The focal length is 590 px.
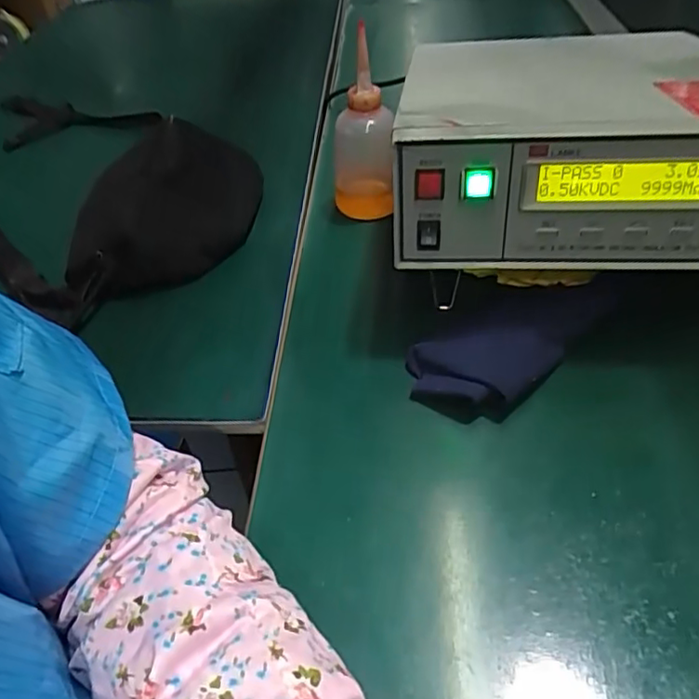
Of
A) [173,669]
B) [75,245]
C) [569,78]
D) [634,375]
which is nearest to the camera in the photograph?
[173,669]

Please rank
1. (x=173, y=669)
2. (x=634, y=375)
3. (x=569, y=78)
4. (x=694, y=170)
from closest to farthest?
(x=173, y=669) < (x=694, y=170) < (x=634, y=375) < (x=569, y=78)

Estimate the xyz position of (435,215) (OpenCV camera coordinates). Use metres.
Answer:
(0.056, -0.087, 0.383)

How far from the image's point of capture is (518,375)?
39.4cm

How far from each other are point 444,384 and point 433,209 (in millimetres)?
117

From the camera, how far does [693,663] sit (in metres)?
0.280

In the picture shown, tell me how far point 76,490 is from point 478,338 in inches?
10.56

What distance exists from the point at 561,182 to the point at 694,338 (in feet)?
0.566

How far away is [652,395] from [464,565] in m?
0.188

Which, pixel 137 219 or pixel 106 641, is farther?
pixel 137 219

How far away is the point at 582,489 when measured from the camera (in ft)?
1.154

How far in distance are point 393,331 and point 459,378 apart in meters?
0.330

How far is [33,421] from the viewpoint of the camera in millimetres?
246

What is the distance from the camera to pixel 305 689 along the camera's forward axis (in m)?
0.231

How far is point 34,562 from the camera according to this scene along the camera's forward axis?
0.250 meters

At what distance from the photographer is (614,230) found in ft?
1.222

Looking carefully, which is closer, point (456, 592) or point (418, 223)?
point (456, 592)

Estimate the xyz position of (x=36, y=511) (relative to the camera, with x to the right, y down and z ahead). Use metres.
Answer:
(-0.127, 0.066, 0.240)

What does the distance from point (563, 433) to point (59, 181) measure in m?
0.823

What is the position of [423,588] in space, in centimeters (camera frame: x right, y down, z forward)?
(4.0, 12.9, 31.7)

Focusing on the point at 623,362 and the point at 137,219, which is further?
the point at 137,219

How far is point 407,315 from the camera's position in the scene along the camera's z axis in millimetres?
706

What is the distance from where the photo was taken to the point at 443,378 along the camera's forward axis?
1.338 feet
